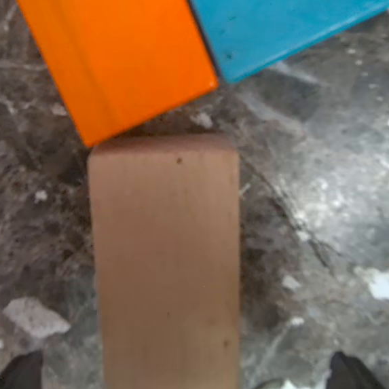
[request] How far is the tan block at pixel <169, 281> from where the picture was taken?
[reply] 3.8 in or so.
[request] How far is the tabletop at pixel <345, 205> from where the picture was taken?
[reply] 4.3 in or so.
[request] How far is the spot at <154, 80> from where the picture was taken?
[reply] 3.2 in or so.
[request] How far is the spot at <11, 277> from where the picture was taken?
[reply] 4.3 in or so.
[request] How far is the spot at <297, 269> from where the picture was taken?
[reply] 4.5 in or so.
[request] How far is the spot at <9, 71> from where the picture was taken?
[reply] 3.7 in or so.
